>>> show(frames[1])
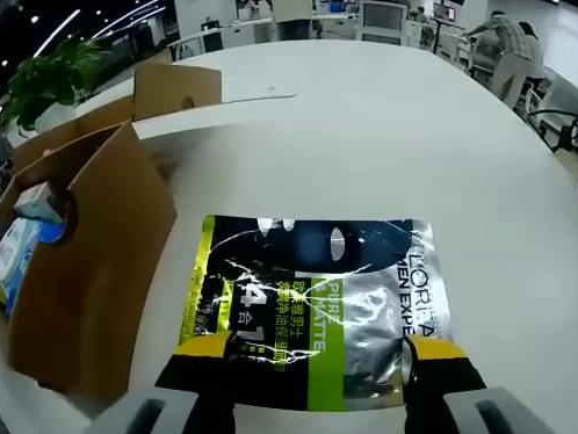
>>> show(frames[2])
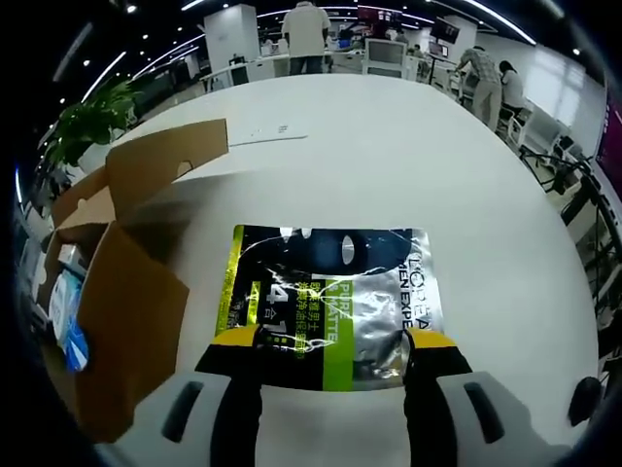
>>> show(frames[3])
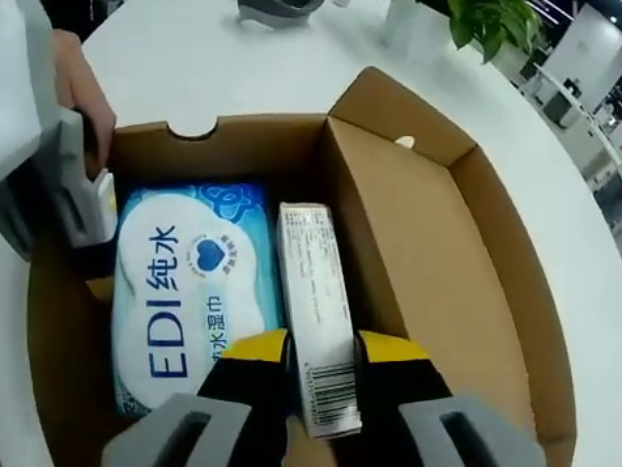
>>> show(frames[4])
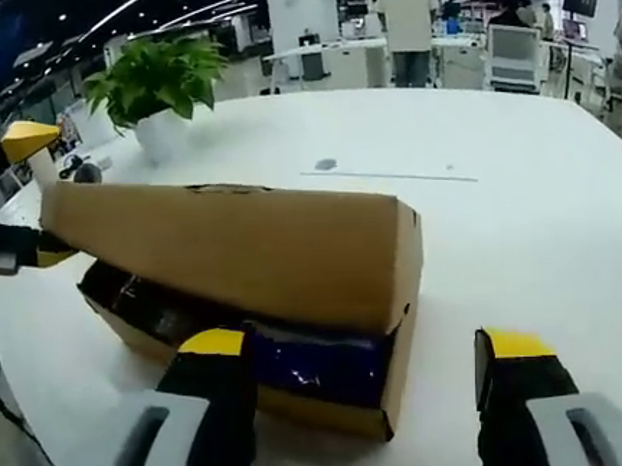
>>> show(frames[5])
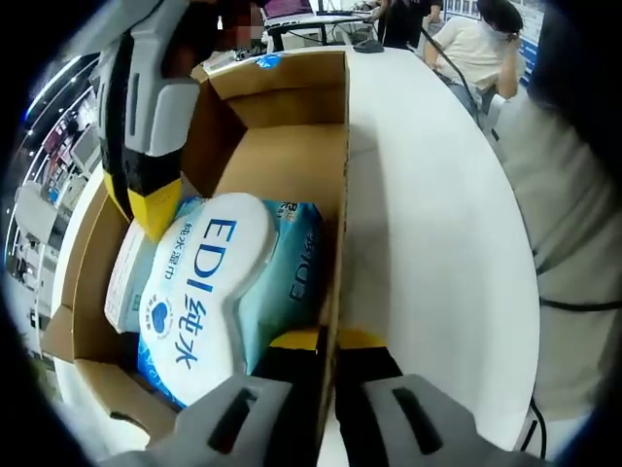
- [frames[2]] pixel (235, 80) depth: 299.5 centimetres.
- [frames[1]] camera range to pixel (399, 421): 8.1 centimetres.
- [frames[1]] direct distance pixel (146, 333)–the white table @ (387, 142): 26.7 centimetres.
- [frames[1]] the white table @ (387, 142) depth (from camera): 22.9 centimetres.
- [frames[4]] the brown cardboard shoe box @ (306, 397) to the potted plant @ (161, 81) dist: 68.7 centimetres.
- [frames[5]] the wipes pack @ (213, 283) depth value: 7.8 centimetres.
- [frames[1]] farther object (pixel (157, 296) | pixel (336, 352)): Pixel (157, 296).
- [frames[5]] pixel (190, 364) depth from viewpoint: 6.2 centimetres.
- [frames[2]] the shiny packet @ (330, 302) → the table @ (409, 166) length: 18.6 centimetres.
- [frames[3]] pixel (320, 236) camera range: 13.4 centimetres.
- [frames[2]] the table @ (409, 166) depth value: 22.3 centimetres.
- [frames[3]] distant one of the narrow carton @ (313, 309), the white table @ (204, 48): The white table.
